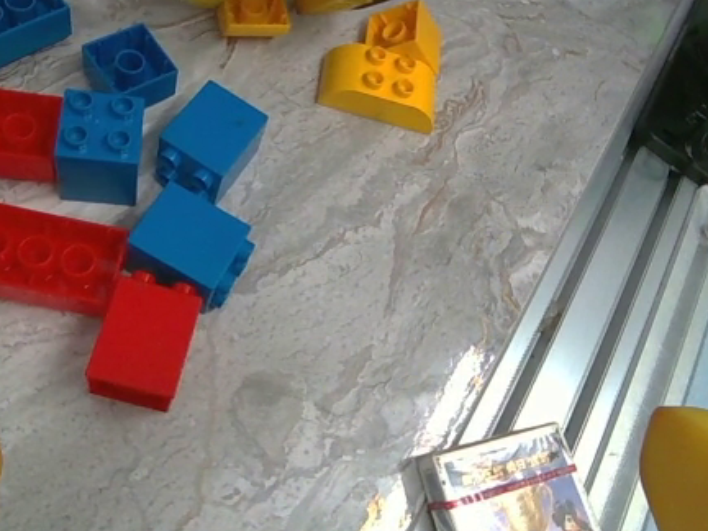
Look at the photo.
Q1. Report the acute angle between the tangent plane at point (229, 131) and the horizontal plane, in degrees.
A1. About 2 degrees

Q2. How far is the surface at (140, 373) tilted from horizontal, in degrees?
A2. About 2 degrees

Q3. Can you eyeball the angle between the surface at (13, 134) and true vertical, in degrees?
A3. About 83 degrees

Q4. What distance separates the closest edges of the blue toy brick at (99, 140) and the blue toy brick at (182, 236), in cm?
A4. About 1.2cm

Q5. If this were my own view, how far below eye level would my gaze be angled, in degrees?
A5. About 62 degrees

